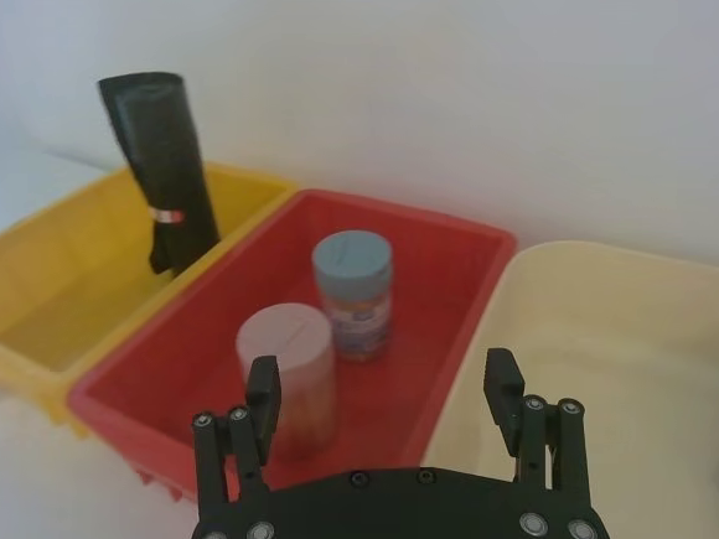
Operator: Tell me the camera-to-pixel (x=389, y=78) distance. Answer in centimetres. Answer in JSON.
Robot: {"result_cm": 35.8}
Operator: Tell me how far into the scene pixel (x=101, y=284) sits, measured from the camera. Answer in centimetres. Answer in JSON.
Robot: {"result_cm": 41.9}
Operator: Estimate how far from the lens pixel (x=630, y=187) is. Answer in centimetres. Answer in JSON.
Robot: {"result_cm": 31.7}
